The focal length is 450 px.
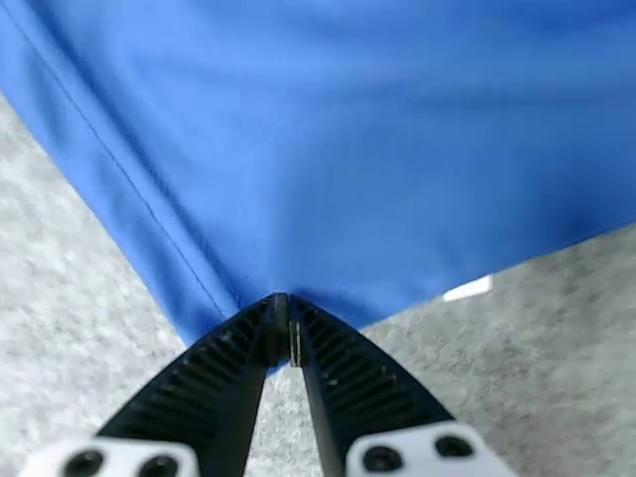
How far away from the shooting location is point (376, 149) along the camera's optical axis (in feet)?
0.402

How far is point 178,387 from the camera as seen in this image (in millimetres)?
92

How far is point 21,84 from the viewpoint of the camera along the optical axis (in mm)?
117

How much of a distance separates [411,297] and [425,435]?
2.59 inches

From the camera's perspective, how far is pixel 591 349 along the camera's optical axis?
0.473ft

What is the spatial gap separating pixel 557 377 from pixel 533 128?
0.272 feet

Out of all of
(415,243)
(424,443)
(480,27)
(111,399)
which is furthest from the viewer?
(111,399)

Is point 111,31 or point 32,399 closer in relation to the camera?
point 111,31

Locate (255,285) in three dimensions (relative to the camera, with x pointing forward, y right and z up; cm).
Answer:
(13.7, -1.6, -1.6)

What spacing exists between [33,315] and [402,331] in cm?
11.6

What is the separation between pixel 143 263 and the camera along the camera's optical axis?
0.442ft

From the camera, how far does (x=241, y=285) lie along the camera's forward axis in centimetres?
13.7

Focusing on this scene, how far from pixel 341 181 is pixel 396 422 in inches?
2.61

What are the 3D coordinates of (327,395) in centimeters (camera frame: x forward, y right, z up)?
(9.0, 0.4, -3.2)

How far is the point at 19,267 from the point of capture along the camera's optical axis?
0.136m

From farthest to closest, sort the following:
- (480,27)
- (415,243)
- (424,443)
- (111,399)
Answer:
(111,399) > (415,243) > (480,27) > (424,443)

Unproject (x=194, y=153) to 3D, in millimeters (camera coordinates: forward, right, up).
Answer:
(123, -31, 22)

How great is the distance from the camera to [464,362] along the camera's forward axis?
14.7cm

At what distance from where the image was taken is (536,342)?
0.471 ft

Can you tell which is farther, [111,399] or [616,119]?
[111,399]

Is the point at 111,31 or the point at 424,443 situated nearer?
the point at 424,443

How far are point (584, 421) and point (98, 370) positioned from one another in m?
0.165
